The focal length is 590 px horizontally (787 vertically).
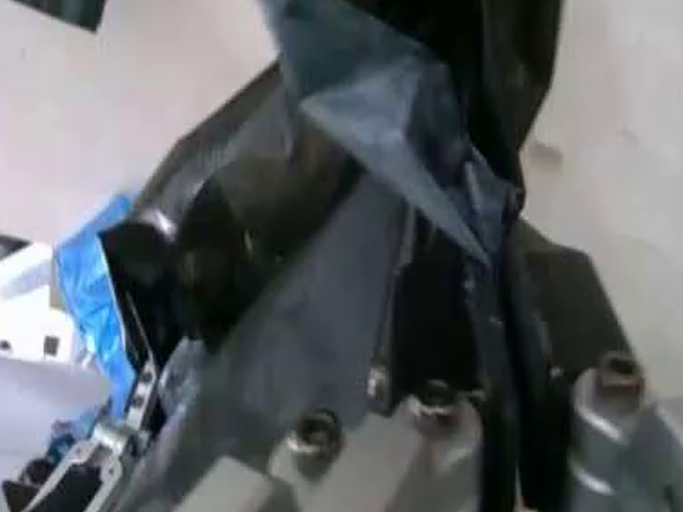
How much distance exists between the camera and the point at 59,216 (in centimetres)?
84.8

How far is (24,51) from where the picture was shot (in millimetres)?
667

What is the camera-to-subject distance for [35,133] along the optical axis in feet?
2.45

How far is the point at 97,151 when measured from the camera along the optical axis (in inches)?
30.27

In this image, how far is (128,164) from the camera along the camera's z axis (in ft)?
2.57

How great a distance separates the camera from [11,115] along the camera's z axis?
2.384ft

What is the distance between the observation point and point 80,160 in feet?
2.55

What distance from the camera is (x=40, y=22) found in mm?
642

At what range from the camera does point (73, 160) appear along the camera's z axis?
30.65 inches
